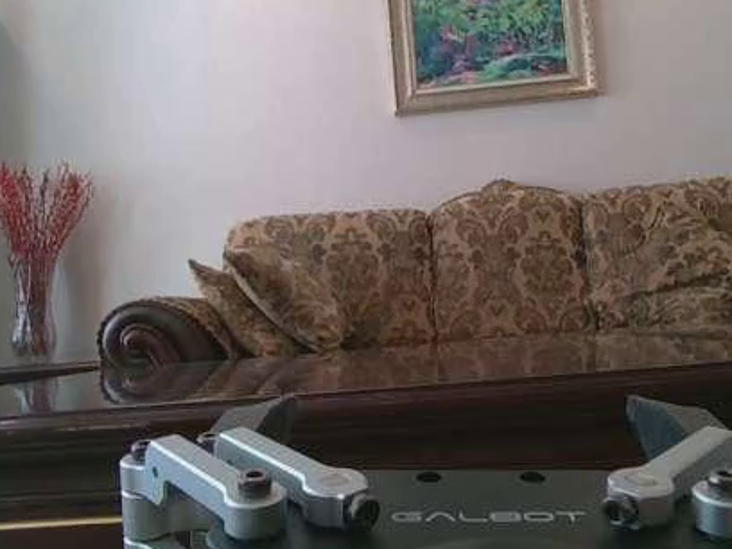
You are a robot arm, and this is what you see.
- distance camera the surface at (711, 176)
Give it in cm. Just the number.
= 241.2
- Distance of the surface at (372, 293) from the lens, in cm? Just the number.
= 227.0
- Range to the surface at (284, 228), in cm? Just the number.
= 239.4
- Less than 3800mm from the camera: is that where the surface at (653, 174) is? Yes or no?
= Yes
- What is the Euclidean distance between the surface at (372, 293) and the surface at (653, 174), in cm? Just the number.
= 111.8
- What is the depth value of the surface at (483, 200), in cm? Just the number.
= 234.4
